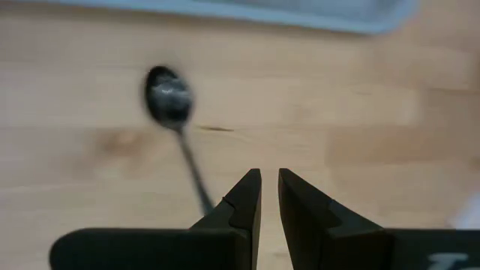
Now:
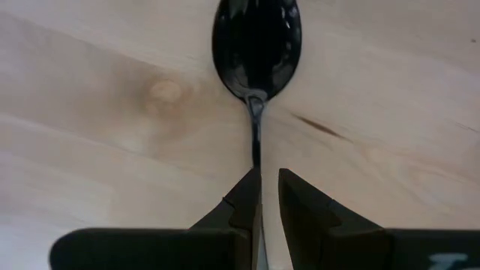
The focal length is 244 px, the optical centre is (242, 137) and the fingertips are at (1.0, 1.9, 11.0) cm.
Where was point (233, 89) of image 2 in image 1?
[167, 124]
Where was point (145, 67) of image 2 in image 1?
[104, 130]
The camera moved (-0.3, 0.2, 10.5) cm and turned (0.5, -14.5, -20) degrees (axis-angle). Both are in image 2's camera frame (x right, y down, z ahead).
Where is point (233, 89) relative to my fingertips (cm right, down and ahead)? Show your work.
In image 1: (167, 124)
Lens distortion: small
Corrected for the turn = (167, 124) rotated by (-0.5, 14.5, 20) degrees = (238, 113)
Shift in y = 113 − 89 = 24 px
Pixels from centre = 113 − 137 = -24 px
Depth = (focal length × move down − pixels from centre × move ahead) / shift = (244 × 0.2 − (-24) × 10.5) / 24 = (48.8 − (-252)) / 24 = 300.8 / 24 = 12.5 cm
Right of the camera = (x − centre x) × depth / focal length = (233 − 242) × 12.5 / 244 = -0.5 cm
Down from the camera = (y − centre y) × depth / focal length = (89 − 137) × 12.5 / 244 = -2.5 cm
Offset = (right, down, depth) − fingertips = (-0.5, -2.5, 12.5) − (1.0, 1.9, 11.0) = (-1.5, -4.4, 1.5) cm
Between the fingers? no
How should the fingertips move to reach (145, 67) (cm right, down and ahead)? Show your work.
In image 1: (104, 130)
Lens distortion: small
Corrected for the turn = (104, 130) rotated by (-0.5, 14.5, 20) degrees = (185, 100)
Shift in x = 185 − 145 = 40 px
Pixels from centre = 185 − 242 = -57 px
Depth = (focal length × move right − pixels from centre × move ahead) / shift = (244 × (-0.3) − (-57) × 10.5) / 40 = (-73.2 − (-598.5)) / 40 = 525.3 / 40 = 13.1 cm
Right of the camera = (x − centre x) × depth / focal length = (145 − 242) × 13.1 / 244 = -5.2 cm
Down from the camera = (y − centre y) × depth / focal length = (67 − 137) × 13.1 / 244 = -3.8 cm
Offset = (right, down, depth) − fingertips = (-5.2, -3.8, 13.1) − (1.0, 1.9, 11.0) = (-6.2, -5.7, 2.1) cm
Between the fingers? no
